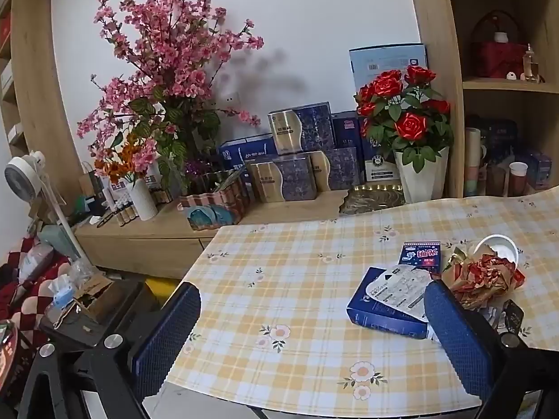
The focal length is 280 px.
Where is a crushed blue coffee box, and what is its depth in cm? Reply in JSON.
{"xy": [302, 128], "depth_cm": 92.9}
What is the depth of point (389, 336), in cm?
42.1
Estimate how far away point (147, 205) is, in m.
1.150
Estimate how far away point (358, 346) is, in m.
0.418
